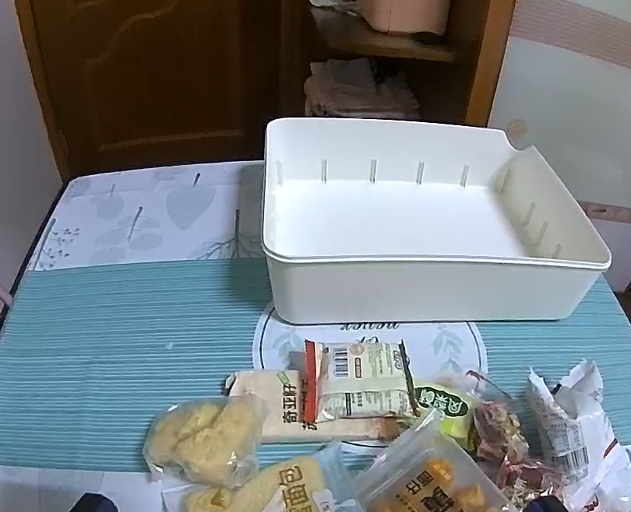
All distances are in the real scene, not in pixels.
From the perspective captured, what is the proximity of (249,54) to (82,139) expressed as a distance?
687mm

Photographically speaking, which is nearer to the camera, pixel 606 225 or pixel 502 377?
pixel 502 377

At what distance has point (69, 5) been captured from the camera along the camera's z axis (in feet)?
4.193

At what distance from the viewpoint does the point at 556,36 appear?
879mm

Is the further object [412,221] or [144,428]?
[412,221]

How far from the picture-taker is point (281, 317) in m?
0.430

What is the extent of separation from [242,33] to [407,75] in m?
0.541

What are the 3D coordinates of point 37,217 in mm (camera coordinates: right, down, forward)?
(-967, -183, 1493)

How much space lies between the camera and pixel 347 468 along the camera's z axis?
322mm

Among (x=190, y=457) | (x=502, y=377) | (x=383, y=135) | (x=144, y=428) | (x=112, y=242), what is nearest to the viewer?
(x=190, y=457)

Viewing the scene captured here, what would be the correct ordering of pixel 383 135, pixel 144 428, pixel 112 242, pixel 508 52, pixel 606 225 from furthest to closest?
pixel 606 225
pixel 508 52
pixel 383 135
pixel 112 242
pixel 144 428

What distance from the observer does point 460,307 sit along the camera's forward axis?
1.368 feet

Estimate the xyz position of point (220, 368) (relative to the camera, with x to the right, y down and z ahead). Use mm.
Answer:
(-79, 92, 387)

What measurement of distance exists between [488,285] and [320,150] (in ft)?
0.880

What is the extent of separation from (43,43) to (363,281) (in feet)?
5.150

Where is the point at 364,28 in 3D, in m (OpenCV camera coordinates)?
(0.117, -0.564, 1.076)

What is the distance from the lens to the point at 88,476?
0.307 metres

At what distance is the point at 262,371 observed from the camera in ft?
1.207

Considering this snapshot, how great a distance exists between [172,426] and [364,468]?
14.2cm

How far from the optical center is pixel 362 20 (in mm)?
1134

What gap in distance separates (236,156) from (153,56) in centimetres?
49.5

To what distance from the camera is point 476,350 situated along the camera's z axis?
0.411 meters

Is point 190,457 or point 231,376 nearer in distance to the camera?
point 190,457
